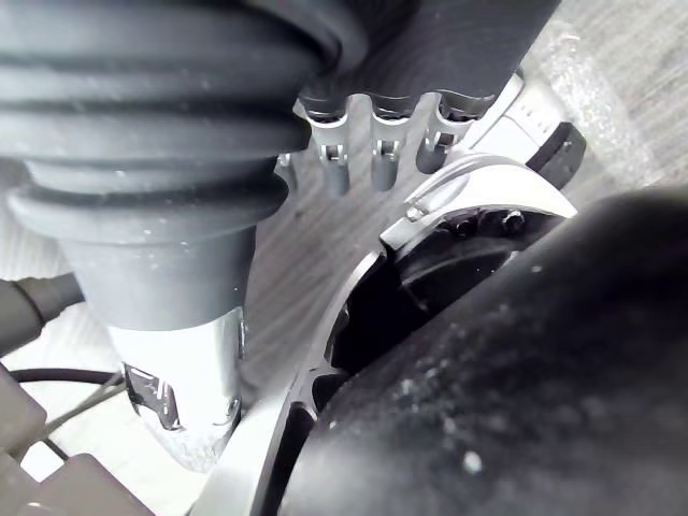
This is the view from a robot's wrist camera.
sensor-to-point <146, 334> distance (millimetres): 90
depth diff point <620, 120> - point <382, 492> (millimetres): 433
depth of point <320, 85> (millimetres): 76
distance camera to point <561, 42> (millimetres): 461
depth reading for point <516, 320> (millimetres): 41
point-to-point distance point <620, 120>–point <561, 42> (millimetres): 144
